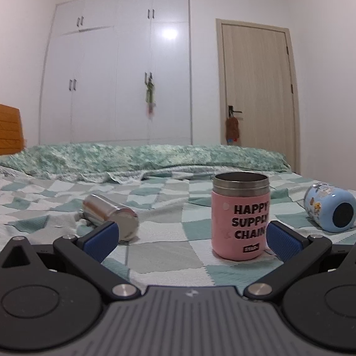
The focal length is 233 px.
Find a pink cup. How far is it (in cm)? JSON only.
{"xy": [239, 219], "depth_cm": 27.8}
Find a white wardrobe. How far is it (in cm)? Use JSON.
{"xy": [119, 67], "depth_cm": 222.0}
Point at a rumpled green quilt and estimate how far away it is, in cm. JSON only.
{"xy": [138, 157], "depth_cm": 117.4}
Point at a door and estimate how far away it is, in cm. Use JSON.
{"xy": [259, 82], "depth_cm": 234.9}
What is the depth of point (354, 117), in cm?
155.0
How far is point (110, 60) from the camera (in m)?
2.204
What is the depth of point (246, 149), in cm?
129.9
